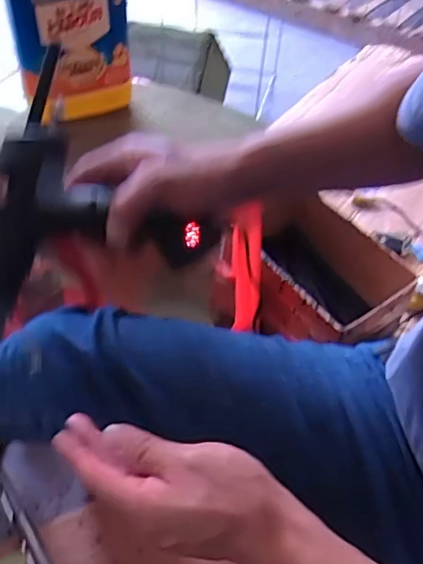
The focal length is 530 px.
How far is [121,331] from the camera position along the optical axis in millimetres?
497

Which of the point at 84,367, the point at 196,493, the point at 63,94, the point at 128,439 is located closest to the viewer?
the point at 196,493

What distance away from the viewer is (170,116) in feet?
2.26

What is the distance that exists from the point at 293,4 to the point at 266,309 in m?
1.50

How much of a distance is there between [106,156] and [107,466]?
0.24 meters

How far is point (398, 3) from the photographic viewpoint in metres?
1.98

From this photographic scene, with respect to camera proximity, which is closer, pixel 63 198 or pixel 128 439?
pixel 128 439

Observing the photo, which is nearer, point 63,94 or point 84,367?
point 84,367

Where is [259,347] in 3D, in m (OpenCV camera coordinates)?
(0.044, 0.062, 0.512)

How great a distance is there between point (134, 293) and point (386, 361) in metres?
0.28

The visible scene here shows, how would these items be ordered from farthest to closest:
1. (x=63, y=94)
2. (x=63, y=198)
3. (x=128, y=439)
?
(x=63, y=94) → (x=63, y=198) → (x=128, y=439)

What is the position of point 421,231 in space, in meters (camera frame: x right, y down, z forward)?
(0.420, -0.105, 1.129)

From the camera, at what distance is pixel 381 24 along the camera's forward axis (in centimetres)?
191.8

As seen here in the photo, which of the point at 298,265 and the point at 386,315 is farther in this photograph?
the point at 298,265

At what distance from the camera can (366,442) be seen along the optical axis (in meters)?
0.47

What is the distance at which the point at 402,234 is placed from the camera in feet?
3.75

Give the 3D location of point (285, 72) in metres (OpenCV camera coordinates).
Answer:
(0.239, -0.693, 1.766)

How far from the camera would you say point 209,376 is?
0.48 m

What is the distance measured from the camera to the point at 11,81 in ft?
5.15

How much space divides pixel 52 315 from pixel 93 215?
0.13 metres

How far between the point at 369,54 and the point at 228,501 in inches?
65.54

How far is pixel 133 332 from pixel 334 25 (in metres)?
1.77

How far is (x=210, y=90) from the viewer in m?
1.25
